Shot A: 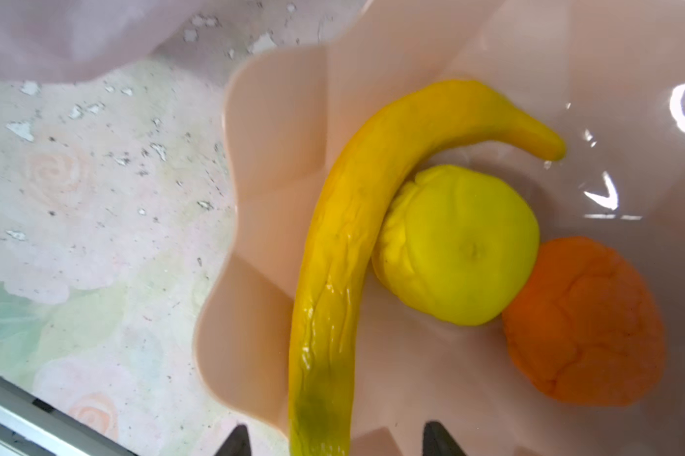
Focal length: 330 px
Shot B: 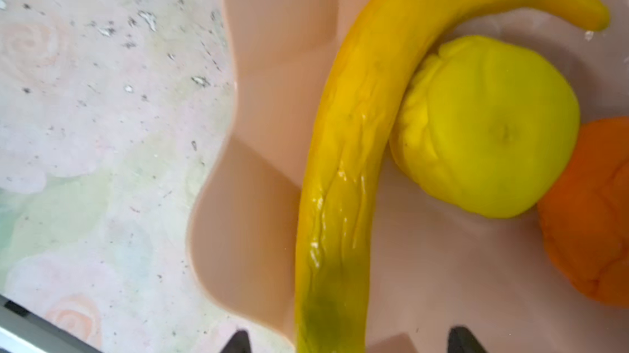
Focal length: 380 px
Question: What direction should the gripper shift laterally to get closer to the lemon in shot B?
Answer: right

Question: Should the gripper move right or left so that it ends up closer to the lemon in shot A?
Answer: right

